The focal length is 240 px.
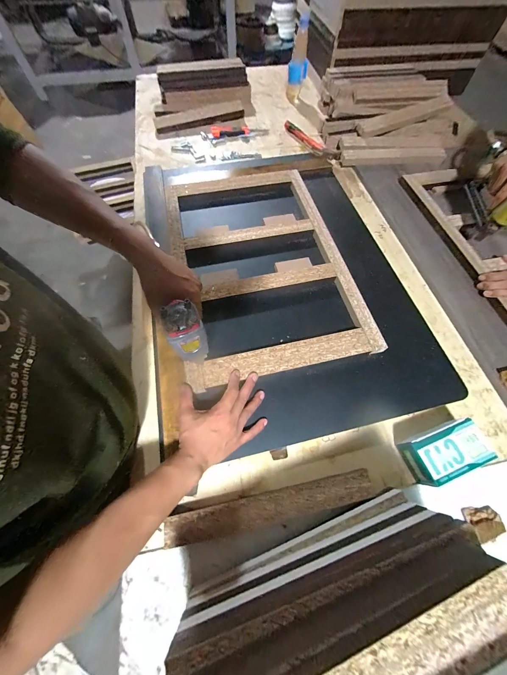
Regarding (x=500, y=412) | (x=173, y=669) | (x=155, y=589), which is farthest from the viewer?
(x=500, y=412)

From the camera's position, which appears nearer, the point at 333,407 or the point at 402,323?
the point at 333,407

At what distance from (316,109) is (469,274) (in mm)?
845

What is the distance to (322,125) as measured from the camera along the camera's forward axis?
0.82 metres

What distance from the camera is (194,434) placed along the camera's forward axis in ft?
1.16

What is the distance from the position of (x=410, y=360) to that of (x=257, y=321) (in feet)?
1.01

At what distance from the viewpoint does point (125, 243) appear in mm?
313

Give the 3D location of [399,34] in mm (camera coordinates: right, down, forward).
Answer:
(508, -1054, 844)

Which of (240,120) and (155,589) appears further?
(240,120)

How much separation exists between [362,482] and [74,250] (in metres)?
2.06

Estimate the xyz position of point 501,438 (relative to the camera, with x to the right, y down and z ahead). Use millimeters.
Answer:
(433, 176, 423)

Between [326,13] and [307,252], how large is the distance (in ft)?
3.23

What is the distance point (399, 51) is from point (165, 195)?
1.04m

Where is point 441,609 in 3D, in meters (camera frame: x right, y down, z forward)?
(0.137, 0.198, 0.176)

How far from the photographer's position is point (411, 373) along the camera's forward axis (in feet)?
1.49

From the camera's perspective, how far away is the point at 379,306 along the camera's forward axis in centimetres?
54.0

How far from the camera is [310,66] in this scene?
3.180ft

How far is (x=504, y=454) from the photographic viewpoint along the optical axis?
0.41 m

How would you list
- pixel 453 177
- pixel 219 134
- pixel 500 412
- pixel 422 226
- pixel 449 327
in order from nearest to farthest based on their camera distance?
pixel 500 412 < pixel 449 327 < pixel 422 226 < pixel 453 177 < pixel 219 134

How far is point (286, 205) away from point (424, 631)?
74.3cm

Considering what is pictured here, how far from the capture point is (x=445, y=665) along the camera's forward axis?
0.538 feet

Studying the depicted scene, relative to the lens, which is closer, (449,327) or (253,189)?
(449,327)

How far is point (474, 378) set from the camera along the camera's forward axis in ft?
1.54
